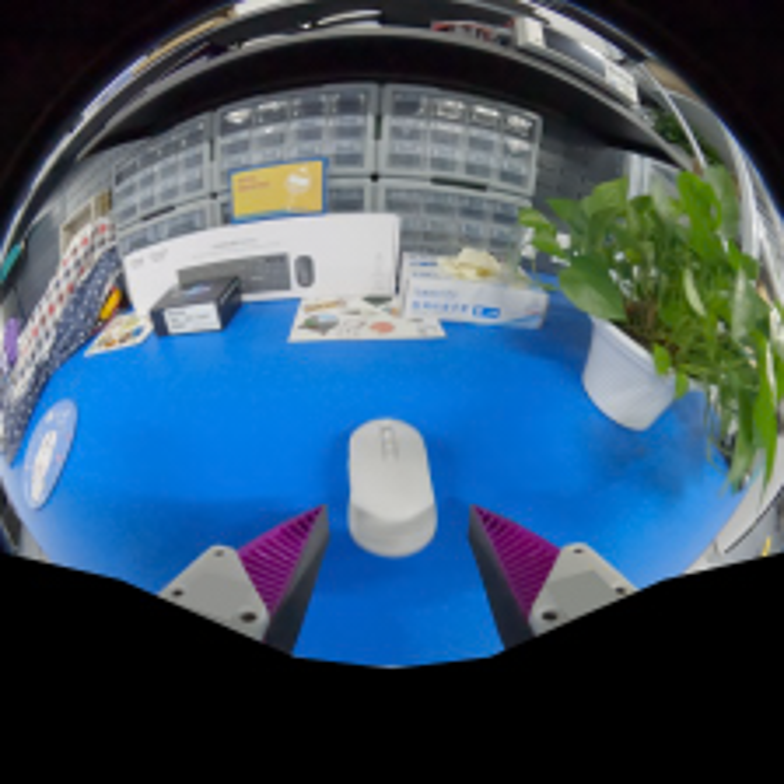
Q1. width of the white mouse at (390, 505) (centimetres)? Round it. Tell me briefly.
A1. The width across the white mouse at (390, 505) works out to 6 cm.

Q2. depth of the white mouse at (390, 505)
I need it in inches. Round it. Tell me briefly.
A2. Seen from the camera, the white mouse at (390, 505) lies at a depth of 8 in.

